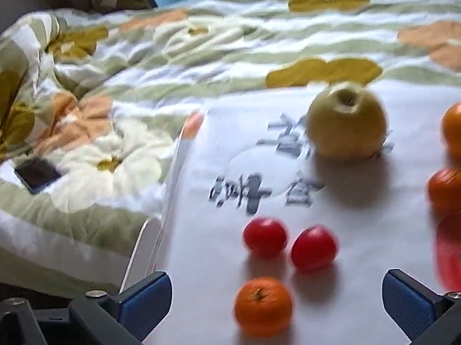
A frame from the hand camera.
(1) Would you mind estimating how wide the small mandarin at x=263, y=306 is? Measure in mm. Just the number.
Solution: 38
(2) From where this photo was taken, how far away is the small mandarin at x=263, y=306? Measure in mm. Just the number.
Solution: 222
